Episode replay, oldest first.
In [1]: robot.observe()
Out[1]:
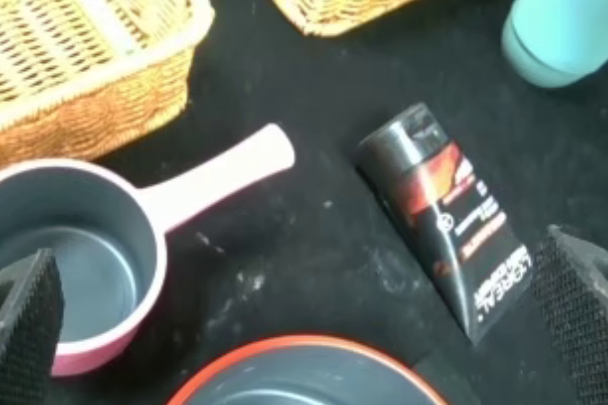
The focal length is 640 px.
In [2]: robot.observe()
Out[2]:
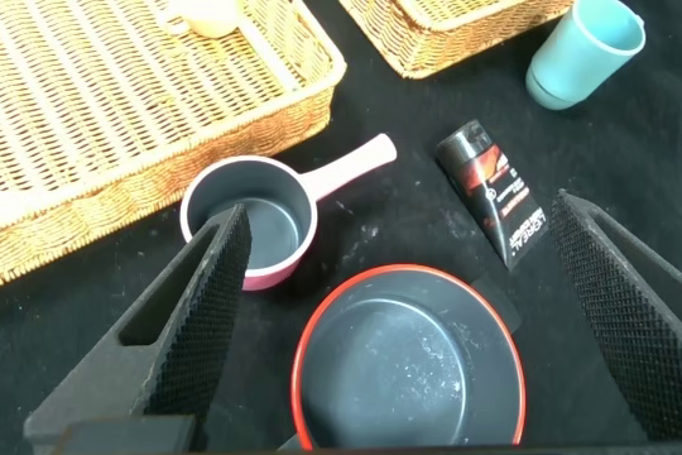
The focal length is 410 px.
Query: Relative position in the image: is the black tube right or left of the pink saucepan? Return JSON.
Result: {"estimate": "right"}
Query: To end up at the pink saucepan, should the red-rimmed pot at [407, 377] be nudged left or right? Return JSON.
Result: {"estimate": "left"}
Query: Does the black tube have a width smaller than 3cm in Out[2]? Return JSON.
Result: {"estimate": false}
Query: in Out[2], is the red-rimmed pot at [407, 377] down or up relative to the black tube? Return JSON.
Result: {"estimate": "down"}
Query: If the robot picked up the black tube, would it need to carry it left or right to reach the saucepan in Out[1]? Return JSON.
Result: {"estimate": "left"}
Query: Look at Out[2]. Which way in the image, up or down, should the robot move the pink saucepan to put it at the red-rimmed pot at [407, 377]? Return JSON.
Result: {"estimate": "down"}
